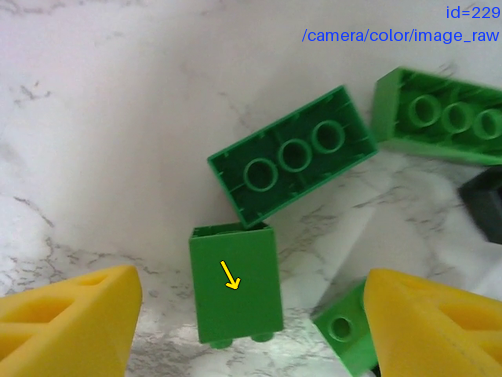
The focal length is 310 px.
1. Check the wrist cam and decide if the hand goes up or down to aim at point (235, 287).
Down.
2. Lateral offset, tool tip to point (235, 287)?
0.006 m to the left.
